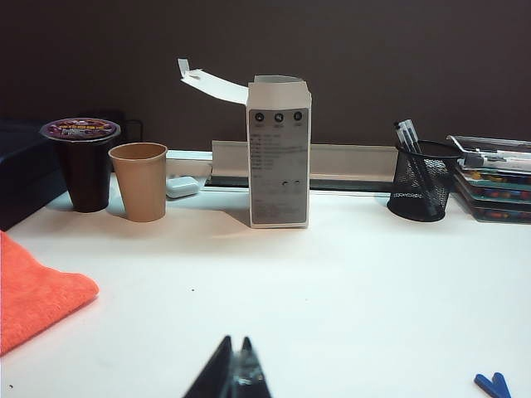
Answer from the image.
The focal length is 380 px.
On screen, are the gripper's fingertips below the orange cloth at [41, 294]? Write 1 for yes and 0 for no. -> 1
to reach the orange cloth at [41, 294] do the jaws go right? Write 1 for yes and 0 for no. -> 0
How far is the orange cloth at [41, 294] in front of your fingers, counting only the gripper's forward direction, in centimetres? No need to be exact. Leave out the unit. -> 19
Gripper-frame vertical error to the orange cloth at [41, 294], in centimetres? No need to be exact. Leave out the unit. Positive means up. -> -16
